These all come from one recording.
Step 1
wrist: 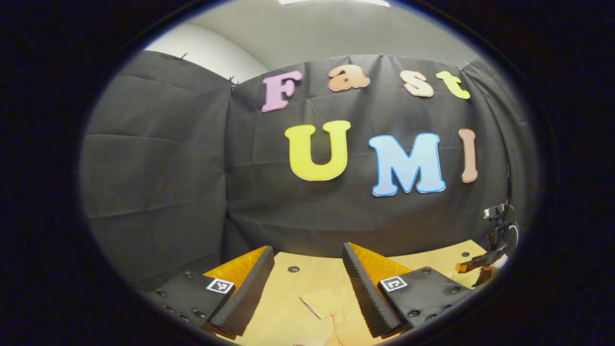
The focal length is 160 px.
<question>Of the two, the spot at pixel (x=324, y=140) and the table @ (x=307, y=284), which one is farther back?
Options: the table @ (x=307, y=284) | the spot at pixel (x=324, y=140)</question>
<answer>the spot at pixel (x=324, y=140)</answer>
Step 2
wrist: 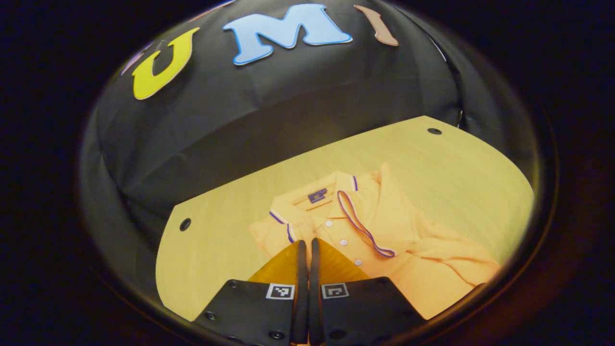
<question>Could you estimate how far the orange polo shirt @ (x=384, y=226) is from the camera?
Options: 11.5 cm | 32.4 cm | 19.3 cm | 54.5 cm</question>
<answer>19.3 cm</answer>
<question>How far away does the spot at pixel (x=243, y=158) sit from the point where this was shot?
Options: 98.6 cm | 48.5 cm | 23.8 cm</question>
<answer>48.5 cm</answer>
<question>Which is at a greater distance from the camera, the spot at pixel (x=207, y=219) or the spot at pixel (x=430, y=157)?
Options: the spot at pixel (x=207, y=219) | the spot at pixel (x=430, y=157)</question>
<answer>the spot at pixel (x=207, y=219)</answer>
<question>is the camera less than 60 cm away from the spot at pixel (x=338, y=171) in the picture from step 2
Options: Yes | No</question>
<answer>Yes</answer>
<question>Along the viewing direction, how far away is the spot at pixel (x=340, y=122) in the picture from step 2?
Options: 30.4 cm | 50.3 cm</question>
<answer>50.3 cm</answer>
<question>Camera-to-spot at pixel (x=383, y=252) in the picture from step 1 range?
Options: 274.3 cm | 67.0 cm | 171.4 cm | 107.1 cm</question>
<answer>67.0 cm</answer>
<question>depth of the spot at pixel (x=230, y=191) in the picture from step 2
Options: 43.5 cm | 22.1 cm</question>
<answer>43.5 cm</answer>
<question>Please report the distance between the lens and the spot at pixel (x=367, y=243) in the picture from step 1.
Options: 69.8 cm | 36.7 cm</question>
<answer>69.8 cm</answer>
